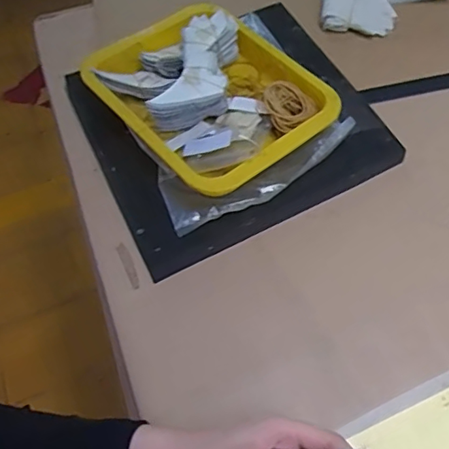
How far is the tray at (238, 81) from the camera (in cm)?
59.9
